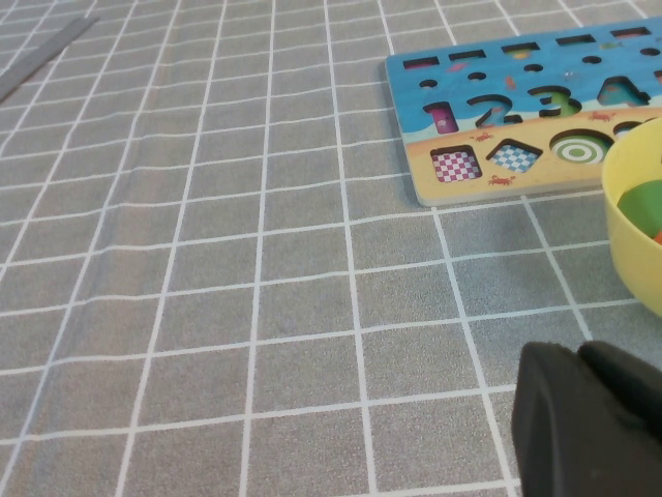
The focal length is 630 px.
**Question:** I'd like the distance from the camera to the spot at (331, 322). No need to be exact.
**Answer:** ~31 cm

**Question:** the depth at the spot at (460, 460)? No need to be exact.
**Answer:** ~24 cm

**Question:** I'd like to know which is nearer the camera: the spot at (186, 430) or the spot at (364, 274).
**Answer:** the spot at (186, 430)

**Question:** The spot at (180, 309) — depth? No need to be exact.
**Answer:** ~33 cm

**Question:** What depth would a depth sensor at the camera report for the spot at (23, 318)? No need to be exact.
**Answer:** ~35 cm

